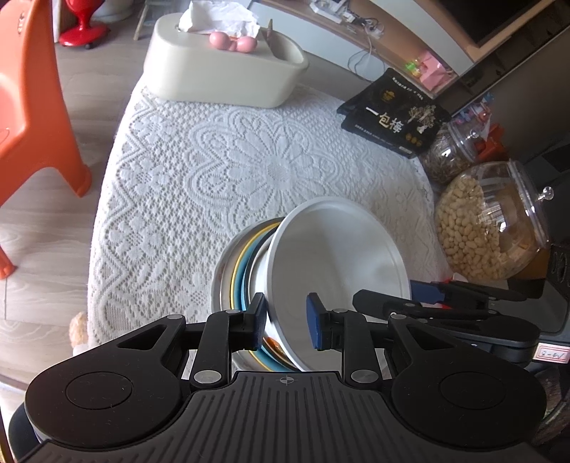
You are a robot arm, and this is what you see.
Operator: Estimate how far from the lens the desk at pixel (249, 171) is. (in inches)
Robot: Maybe 13.7 inches.
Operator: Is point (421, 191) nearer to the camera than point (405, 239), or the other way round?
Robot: Point (405, 239) is closer.
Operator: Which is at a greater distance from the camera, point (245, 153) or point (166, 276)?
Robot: Point (245, 153) is the more distant one.
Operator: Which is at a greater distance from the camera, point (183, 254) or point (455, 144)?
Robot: My answer is point (455, 144).
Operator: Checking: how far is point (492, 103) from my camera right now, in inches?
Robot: It's about 82.8 inches away.
